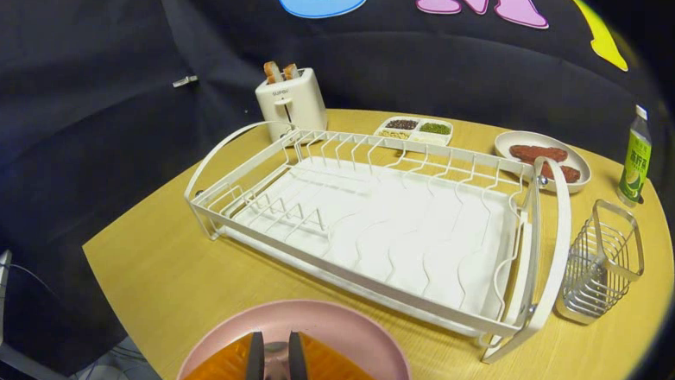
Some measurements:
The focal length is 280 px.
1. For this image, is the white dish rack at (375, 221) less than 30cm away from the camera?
no
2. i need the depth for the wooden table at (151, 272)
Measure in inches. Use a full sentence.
The wooden table at (151, 272) sits 13.1in from the camera.
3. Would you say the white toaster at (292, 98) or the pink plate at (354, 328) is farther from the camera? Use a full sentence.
Measured from the camera, the farther of the white toaster at (292, 98) and the pink plate at (354, 328) is the white toaster.
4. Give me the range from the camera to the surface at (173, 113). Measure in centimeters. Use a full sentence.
The z-distance from the camera to the surface at (173, 113) is 86.4cm.
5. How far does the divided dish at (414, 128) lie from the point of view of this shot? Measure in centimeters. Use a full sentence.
Measured from the camera, the divided dish at (414, 128) is 60.0cm away.
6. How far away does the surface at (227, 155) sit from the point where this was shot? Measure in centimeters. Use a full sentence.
Looking through the camera, the surface at (227, 155) is about 66.0cm away.
